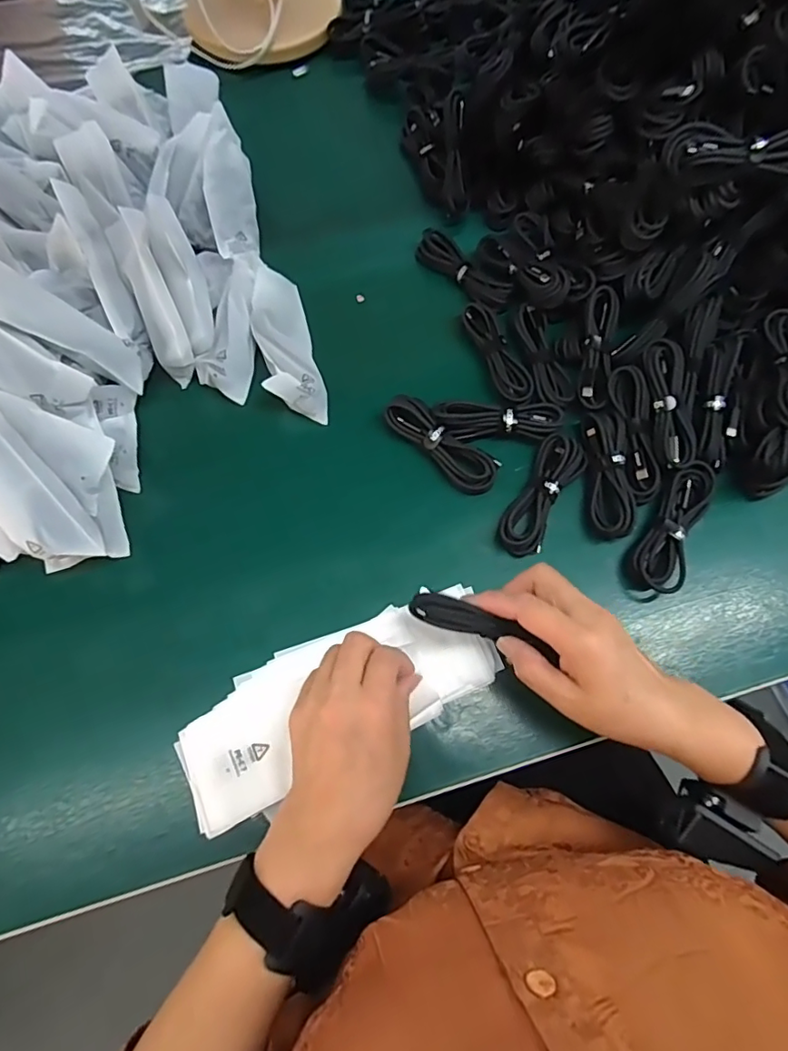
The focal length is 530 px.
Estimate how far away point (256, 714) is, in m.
0.367
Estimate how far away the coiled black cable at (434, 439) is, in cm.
45.2
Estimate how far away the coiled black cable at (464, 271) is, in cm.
51.7
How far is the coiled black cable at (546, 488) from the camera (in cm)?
43.4
